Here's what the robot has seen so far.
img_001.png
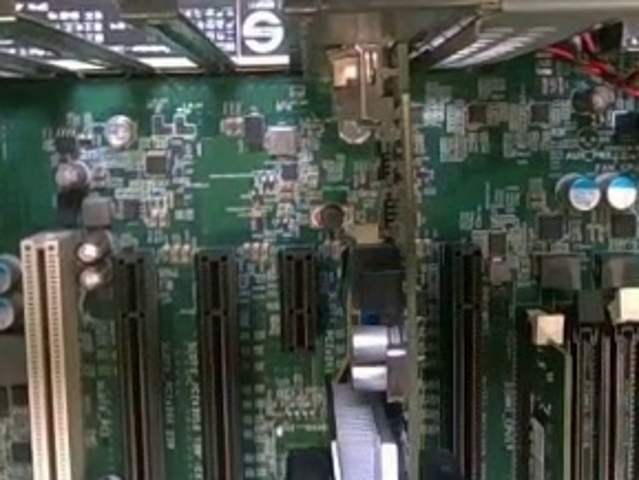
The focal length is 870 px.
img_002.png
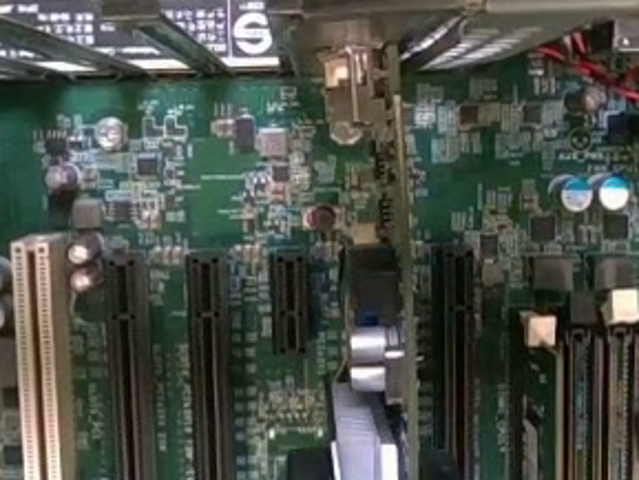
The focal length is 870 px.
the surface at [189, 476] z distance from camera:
9 inches
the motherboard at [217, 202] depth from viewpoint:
9 inches
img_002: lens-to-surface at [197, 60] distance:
7 inches
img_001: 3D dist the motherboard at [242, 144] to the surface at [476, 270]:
3 inches
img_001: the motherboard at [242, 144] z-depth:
9 inches
